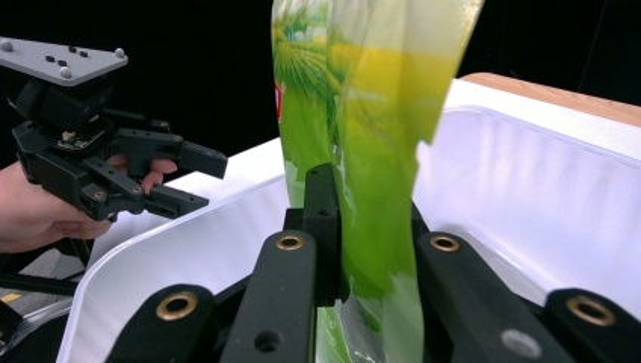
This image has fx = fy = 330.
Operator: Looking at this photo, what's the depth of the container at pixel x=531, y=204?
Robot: 0.183 m.
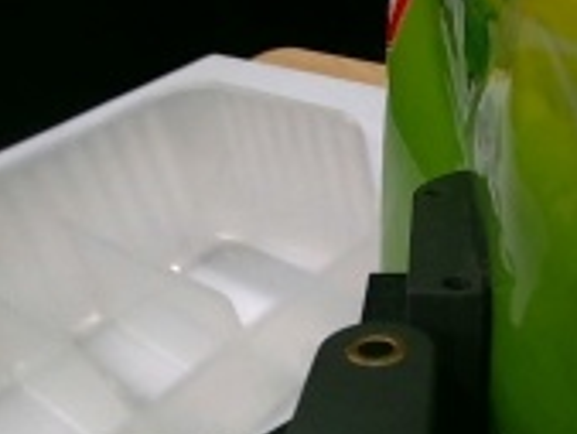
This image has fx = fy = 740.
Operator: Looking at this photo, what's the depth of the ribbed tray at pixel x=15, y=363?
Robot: 0.364 m.
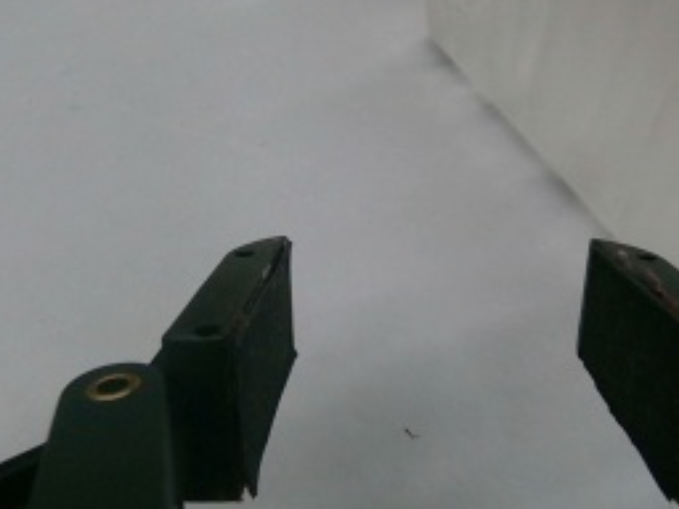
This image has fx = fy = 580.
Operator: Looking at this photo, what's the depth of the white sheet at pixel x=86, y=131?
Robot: 0.218 m.
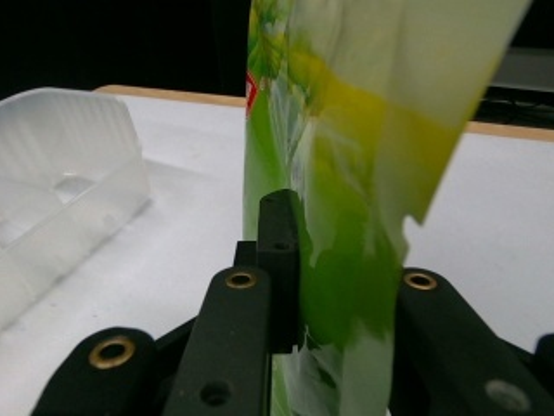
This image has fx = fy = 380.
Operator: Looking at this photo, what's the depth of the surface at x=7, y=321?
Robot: 0.244 m.
